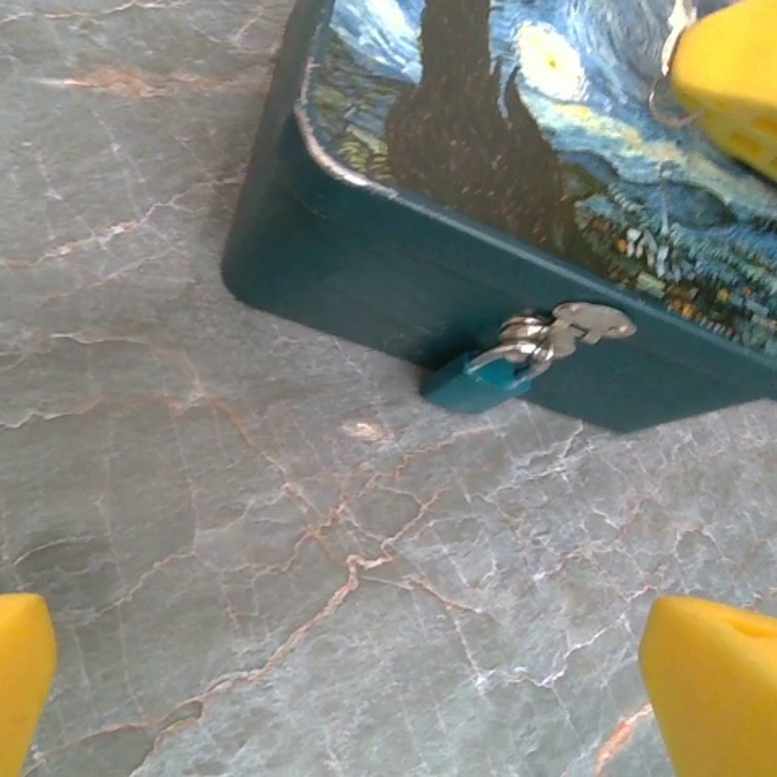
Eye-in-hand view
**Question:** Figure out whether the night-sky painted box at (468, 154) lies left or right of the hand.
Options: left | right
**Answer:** right

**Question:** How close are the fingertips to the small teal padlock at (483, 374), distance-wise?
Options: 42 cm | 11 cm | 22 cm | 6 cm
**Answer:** 11 cm

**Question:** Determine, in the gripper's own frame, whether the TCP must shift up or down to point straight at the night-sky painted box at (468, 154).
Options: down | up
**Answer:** up

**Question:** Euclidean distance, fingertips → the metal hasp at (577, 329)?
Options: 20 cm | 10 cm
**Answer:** 10 cm

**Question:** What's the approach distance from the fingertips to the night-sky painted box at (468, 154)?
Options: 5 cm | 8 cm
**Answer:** 8 cm

